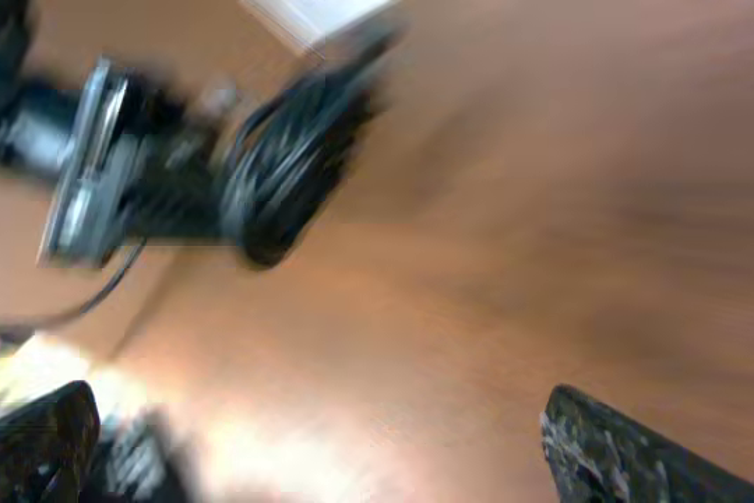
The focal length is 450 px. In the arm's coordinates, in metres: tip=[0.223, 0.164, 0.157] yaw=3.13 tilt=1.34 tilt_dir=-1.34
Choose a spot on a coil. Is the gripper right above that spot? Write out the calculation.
Coil: pixel (291, 159)
Where the gripper would land: below the image
Gap right in the image ≈ -0.018 m
Gap up in the image ≈ 0.119 m
Image right, in the arm's axes = (cos(yaw), sin(yaw)) = (cos(3.13), sin(3.13)) = (-1.000, 0.012)
Image up, in the arm's axes = (-sin(yaw), cos(yaw)) = (-0.012, -1.000)
Move = gap right × image right + gap up × image up = -0.018 × (-1.000, 0.012) + 0.119 × (-0.012, -1.000) = (0.017, -0.119) m
New position = tip + move = (0.223, 0.164) + (0.017, -0.119) = (0.240, 0.045) m
Distance to move = √(0.017² + (-0.119)²) = 0.120 m
Lined up (within 0.02 m)? 0.120 ≥ 0.02, so no
